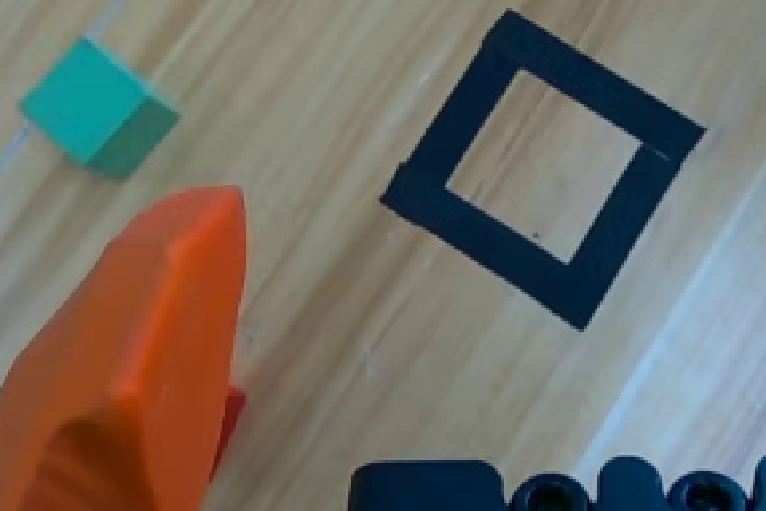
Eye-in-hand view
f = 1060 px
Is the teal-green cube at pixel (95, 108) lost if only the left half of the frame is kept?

no

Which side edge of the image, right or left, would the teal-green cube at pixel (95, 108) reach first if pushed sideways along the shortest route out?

left

